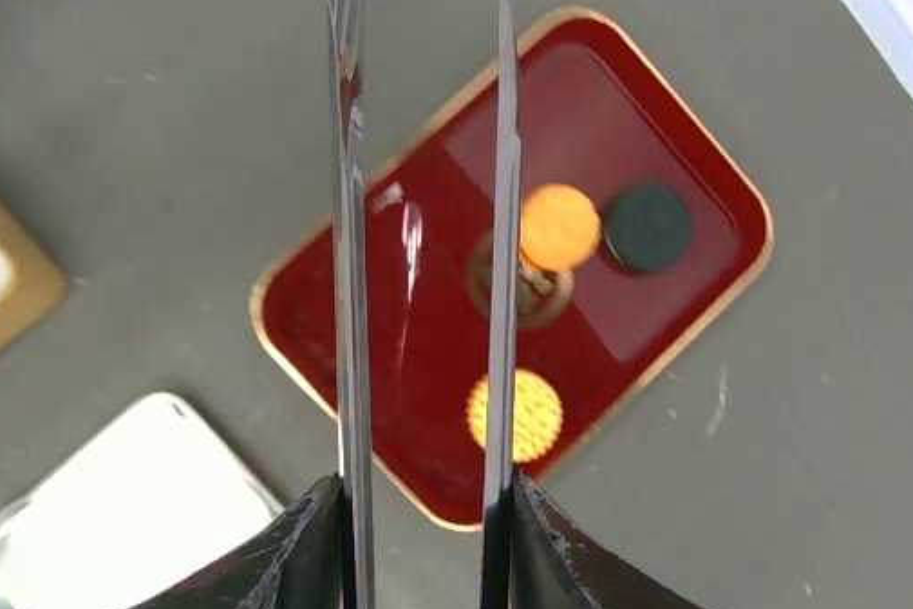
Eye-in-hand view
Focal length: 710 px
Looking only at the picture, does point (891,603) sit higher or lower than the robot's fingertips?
In the picture, point (891,603) appears lower than the robot's fingertips.
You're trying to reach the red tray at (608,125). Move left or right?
Going by the photo, right.
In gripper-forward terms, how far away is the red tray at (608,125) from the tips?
269 millimeters or so.
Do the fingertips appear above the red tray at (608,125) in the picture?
No.
